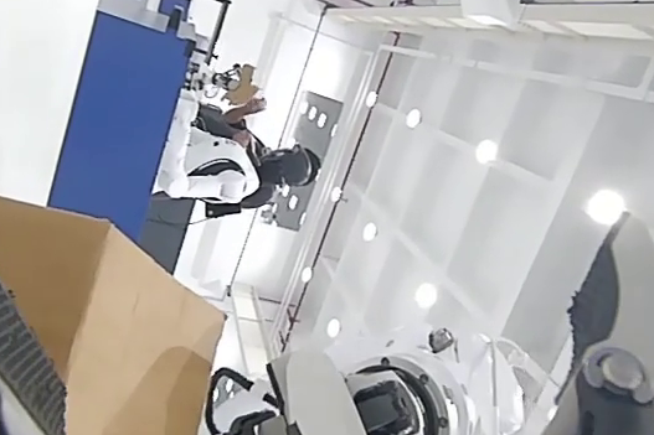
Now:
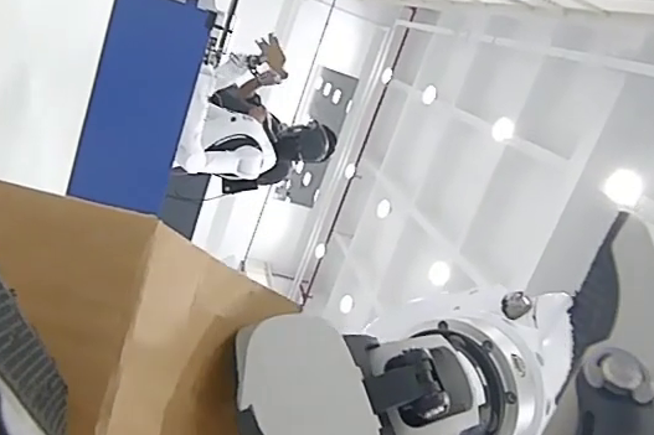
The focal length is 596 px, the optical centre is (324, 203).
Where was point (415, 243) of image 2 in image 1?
[401, 265]
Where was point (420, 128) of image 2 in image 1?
[404, 151]
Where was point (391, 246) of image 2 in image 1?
[377, 268]
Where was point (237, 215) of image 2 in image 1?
[223, 239]
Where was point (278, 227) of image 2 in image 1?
[264, 251]
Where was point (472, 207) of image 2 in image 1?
[457, 229]
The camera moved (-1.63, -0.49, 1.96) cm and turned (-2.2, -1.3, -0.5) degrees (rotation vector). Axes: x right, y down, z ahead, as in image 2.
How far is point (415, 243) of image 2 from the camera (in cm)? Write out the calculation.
In image 1: (401, 265)
Lens distortion: small
With the camera's turn undone = (401, 265) rotated by (2.2, 1.3, 0.5) degrees = (414, 243)
Disparity in x = 414 − 415 = -1 px, too small to triangulate
Estimated depth ≈ 916.7 cm
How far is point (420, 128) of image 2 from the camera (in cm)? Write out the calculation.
In image 1: (404, 151)
Lens distortion: small
With the camera's turn undone = (404, 151) rotated by (2.2, 1.3, 0.5) degrees = (419, 128)
Disparity in x = 419 − 420 = -1 px, too small to triangulate
Estimated depth ≈ 944.7 cm
